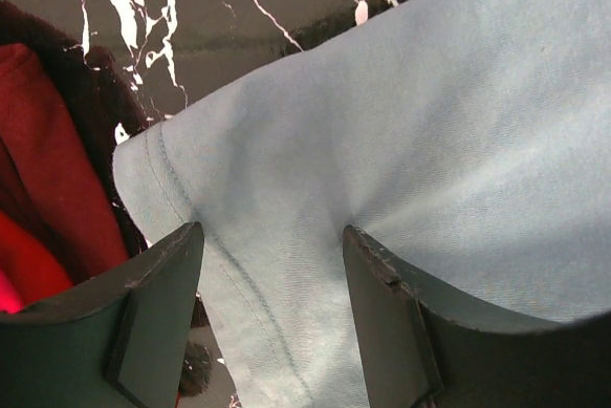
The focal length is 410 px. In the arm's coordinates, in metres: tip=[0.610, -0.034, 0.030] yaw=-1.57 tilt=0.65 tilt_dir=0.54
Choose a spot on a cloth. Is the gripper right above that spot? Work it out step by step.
Cloth: pixel (444, 129)
Spot straight below the gripper: (275, 232)
Error right in the picture ≈ 0.053 m
Error up in the picture ≈ 0.043 m
Picture right, in the arm's axes = (cos(yaw), sin(yaw)) = (cos(-1.57), sin(-1.57)) = (0.001, -1.000)
Picture up, in the arm's axes = (-sin(yaw), cos(yaw)) = (1.000, 0.001)
Move = error right × picture right + error up × picture up = 0.053 × (0.001, -1.000) + 0.043 × (1.000, 0.001) = (0.043, -0.053) m
New position = tip + move = (0.610, -0.034) + (0.043, -0.053) = (0.653, -0.087) m
Distance to move = √(0.043² + (-0.053)²) = 0.068 m
Lined up (within 0.02 m)? 0.068 ≥ 0.02, so no
